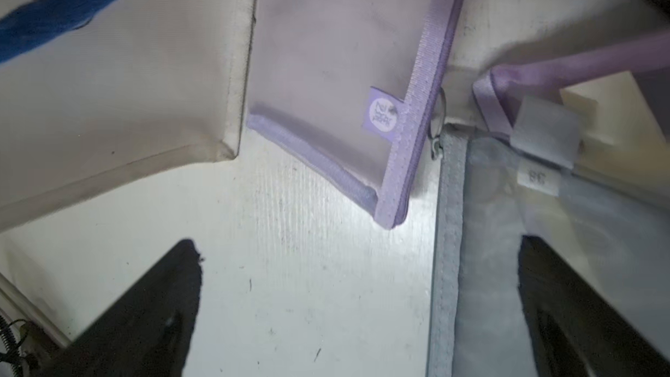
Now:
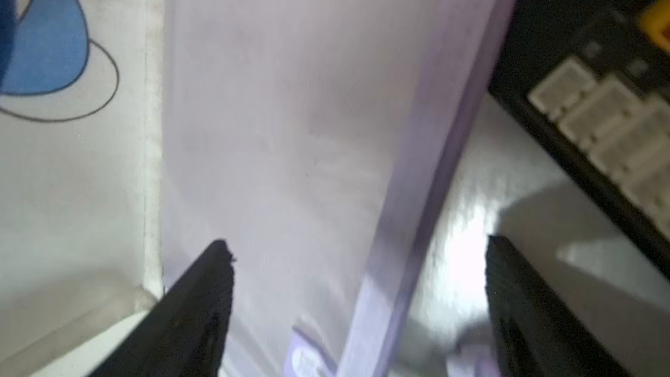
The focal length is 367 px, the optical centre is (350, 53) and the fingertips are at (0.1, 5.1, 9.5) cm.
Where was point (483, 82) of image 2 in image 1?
out of view
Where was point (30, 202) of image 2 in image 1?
[161, 43]
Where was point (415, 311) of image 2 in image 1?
[453, 59]
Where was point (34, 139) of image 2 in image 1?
out of view
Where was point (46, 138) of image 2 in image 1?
out of view
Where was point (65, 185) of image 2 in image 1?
[183, 36]
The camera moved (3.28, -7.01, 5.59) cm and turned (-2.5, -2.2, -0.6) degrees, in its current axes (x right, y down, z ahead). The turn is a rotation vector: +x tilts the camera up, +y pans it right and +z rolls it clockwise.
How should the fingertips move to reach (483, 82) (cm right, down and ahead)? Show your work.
In image 1: out of view, so can't triangulate
Depth: about 8.5 cm
Right of the camera = (x - centre x) * depth / focal length = (483 - 350) * 8.5 / 367 = 3.1 cm
Down from the camera = (y - centre y) * depth / focal length = (82 - 53) * 8.5 / 367 = 0.7 cm
Offset = (right, down, depth) - fingertips = (3.1, 0.7, 8.5) - (0.1, 5.1, 9.5) = (3.0, -4.4, -1.0) cm
Would the fingertips close on that exact spot? no
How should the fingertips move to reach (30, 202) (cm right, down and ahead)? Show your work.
In image 1: (161, 43)
Lens distortion: small
With the camera's turn undone = (161, 43) rotated by (2.5, 2.2, 0.6) degrees = (178, 25)
Disparity in y = 25 - 202 = -177 px
Pixels from centre = 25 - 53 = -28 px
Depth = (focal length * move down - pixels from centre * move ahead) / disparity = (367 * (-7.01) - (-28) * 5.59) / (-177) = (-2572.67 - (-156.52)) / (-177) = -2416.15 / (-177) = 13.7 cm
Right of the camera: about -12.0 cm
Down from the camera: about 5.2 cm
Offset = (right, down, depth) - fingertips = (-12.0, 5.2, 13.7) - (0.1, 5.1, 9.5) = (-12.1, 0.1, 4.2) cm
Would the fingertips close on that exact spot? no
